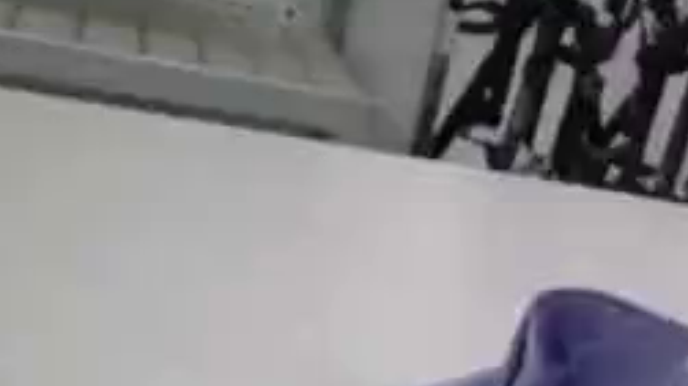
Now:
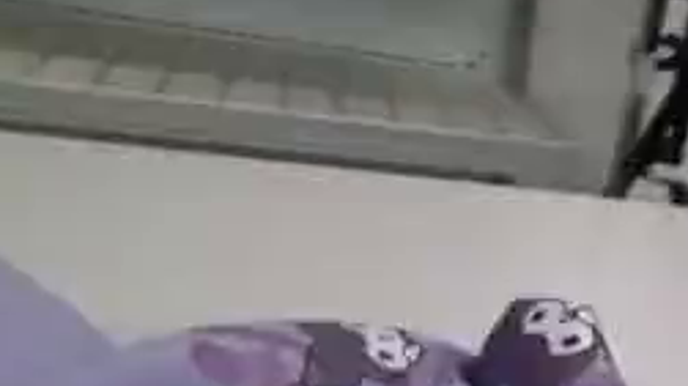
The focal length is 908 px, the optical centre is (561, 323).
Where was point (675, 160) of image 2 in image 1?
[493, 123]
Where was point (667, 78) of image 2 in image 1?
[481, 42]
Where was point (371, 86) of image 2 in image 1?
[180, 26]
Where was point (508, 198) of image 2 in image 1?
[289, 145]
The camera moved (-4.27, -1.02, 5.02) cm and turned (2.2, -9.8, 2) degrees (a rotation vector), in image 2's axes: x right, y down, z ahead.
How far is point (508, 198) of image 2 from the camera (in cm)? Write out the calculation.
Same point in image 1: (289, 145)
Lens distortion: small
Without the rotation = (289, 145) rotated by (-2.2, 9.8, -2) degrees = (448, 193)
Parallax in x = 448 - 508 = -60 px
Pixels from centre = 448 - 561 = -113 px
Depth = (focal length * move right - pixels from centre * move ahead) / parallax = (908 * (-4.27) - (-113) * 5.02) / (-60) = (-3877.16 - (-567.26)) / (-60) = -3309.9 / (-60) = 55.2 cm
